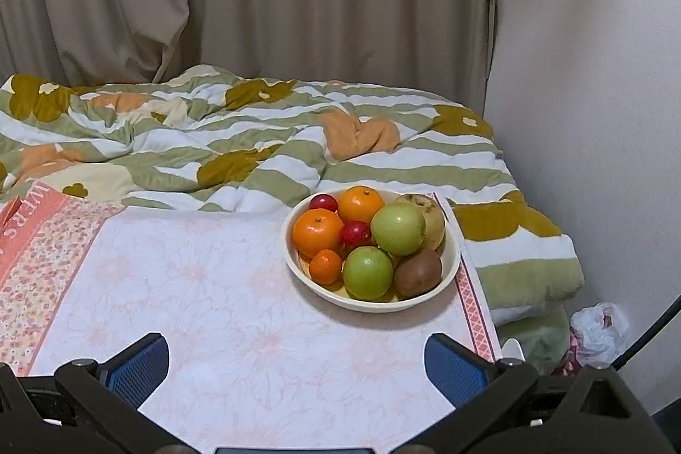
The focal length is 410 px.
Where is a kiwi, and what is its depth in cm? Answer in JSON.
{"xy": [419, 273], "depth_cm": 38.2}
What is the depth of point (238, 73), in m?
1.502
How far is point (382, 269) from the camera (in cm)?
39.4
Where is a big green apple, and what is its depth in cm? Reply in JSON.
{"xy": [368, 268], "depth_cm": 39.6}
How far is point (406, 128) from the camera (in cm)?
106.9
